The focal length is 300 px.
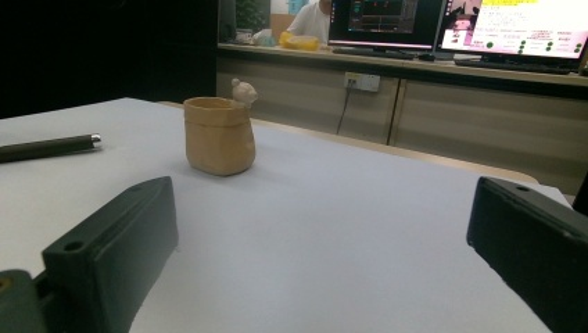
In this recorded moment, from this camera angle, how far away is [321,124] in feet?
5.39

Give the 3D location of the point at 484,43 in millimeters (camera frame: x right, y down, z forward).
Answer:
(946, -606, 1481)

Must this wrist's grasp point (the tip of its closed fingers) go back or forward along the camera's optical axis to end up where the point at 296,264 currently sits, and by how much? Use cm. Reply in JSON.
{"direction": "forward", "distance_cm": 11.1}

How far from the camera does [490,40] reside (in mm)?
1467

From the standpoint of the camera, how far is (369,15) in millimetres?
1700

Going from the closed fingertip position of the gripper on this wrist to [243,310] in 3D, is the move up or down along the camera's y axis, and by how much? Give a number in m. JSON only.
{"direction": "down", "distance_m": 0.082}

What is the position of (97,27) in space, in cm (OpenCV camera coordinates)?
(-69.8, -49.6, 106.6)

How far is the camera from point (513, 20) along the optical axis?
140.0 cm

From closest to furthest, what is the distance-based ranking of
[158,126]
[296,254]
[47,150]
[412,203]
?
[296,254]
[412,203]
[47,150]
[158,126]

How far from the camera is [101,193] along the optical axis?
0.30 metres

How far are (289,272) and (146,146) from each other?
1.009 ft

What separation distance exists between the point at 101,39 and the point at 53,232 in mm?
1110

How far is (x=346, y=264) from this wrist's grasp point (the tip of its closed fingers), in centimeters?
13.6

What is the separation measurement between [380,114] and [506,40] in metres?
0.69

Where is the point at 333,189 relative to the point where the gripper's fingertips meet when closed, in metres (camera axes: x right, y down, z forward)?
(0.035, 0.019, 0.223)

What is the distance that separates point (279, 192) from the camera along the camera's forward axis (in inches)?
12.76

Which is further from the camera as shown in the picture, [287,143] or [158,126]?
[158,126]

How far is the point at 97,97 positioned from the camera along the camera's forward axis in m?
1.11

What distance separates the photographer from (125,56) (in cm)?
118.3

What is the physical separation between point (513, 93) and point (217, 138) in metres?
1.38

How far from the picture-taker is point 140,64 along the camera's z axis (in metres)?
1.25

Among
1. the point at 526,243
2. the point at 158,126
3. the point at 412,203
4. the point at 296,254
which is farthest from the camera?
the point at 158,126

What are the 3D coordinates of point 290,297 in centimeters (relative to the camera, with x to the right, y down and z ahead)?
(-0.2, 8.6, 19.6)

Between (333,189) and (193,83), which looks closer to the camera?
(333,189)

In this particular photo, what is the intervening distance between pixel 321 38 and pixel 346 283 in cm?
187.0

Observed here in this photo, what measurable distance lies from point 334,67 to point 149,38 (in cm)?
85.0
